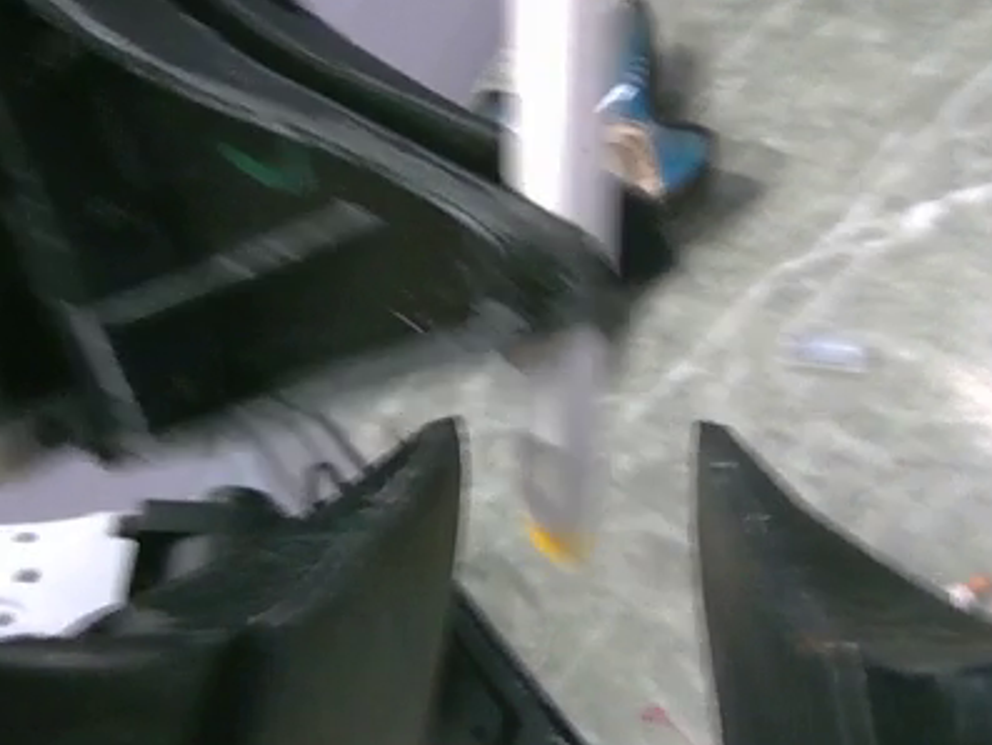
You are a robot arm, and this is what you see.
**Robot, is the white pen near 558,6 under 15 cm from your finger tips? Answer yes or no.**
yes

